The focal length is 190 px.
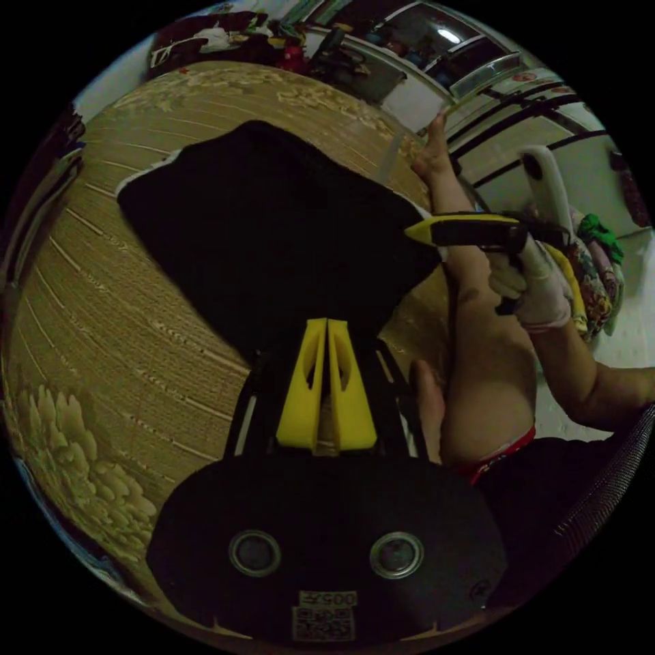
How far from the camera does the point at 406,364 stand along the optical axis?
25.1 centimetres

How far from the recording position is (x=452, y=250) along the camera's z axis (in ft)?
1.042

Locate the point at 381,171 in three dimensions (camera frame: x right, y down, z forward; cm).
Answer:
(9.7, -31.1, 28.4)

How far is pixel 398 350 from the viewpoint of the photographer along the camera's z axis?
245 millimetres

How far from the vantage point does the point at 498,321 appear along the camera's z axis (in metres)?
0.242

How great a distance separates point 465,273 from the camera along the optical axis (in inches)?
12.04

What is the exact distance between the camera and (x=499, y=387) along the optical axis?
0.708 ft

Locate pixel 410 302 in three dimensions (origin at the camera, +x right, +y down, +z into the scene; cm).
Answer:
(11.8, -4.6, 26.9)

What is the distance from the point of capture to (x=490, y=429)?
204mm

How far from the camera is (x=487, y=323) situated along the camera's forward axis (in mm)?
256

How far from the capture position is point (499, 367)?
22.4cm
